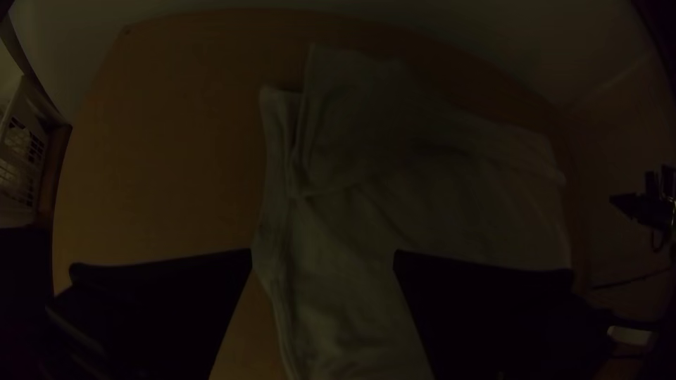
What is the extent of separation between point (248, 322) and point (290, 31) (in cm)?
39.6

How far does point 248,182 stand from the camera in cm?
23.5

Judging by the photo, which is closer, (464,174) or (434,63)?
(464,174)

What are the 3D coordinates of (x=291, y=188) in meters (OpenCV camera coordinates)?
(-0.031, -0.004, 0.237)

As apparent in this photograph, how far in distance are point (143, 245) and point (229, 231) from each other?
0.314 feet

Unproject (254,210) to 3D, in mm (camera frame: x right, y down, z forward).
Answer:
(-65, 17, 228)

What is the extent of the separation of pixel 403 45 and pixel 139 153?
0.453 meters

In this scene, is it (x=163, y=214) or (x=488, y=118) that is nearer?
(x=163, y=214)

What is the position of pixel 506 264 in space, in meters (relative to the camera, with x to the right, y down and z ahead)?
(0.271, 0.106, 0.272)

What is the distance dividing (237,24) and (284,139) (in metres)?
0.246

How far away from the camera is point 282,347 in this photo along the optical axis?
0.619ft

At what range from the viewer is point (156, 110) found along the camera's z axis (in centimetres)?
23.5

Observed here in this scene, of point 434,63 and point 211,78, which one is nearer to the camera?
point 211,78

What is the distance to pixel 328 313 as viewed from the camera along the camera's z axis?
0.675 ft

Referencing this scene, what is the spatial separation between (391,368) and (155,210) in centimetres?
29.3

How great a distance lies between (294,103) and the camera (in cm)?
25.5

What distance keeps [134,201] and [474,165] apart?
1.412 feet

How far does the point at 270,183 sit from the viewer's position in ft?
0.765

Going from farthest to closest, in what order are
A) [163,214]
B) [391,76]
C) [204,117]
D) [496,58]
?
1. [496,58]
2. [391,76]
3. [204,117]
4. [163,214]

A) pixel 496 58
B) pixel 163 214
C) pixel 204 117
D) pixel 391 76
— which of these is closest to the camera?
pixel 163 214

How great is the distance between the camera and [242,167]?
239mm

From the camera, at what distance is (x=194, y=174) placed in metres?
0.224

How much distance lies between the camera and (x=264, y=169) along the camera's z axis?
24.3cm
